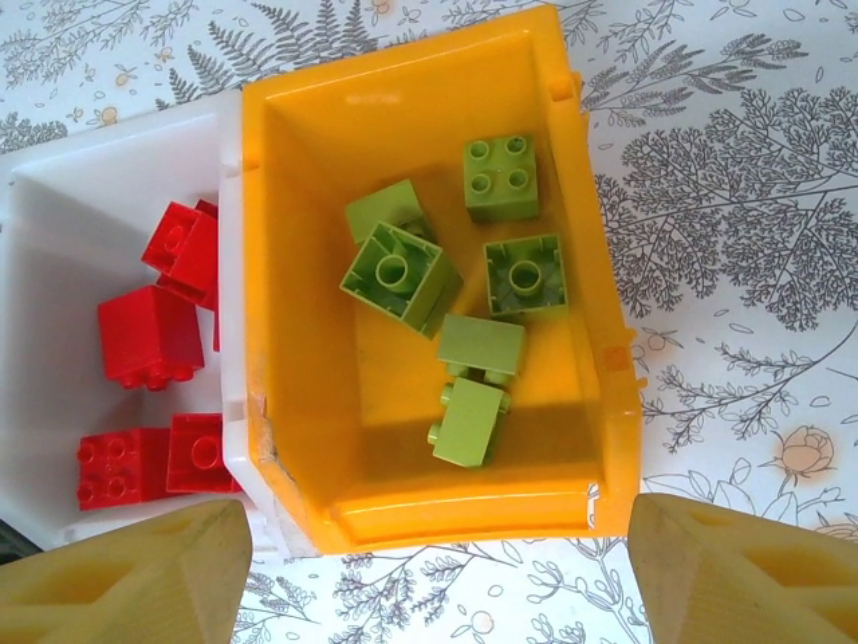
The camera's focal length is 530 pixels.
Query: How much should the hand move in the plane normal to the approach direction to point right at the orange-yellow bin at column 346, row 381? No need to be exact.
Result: 4 cm left, 5 cm down
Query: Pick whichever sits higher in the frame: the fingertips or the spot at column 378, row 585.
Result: the fingertips
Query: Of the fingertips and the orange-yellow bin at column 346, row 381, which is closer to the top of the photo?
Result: the orange-yellow bin at column 346, row 381
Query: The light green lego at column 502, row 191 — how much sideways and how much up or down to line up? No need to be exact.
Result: 3 cm right, 3 cm up
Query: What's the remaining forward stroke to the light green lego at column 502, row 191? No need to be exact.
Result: about 16 cm
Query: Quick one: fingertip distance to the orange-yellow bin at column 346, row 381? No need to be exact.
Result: about 14 cm
